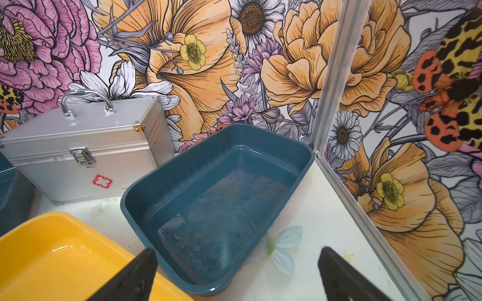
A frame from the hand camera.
From the gripper's perspective, how far above or below its aim is the yellow bin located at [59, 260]? 17.9 centimeters down.
Is the gap between the fingertips and the silver case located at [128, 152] smaller than 80 centimeters? (Y/N) Y.
Give the lateral move that would center the gripper on the yellow bin. 29.5 centimeters to the left.
please estimate depth for the yellow bin 27.8 centimeters.
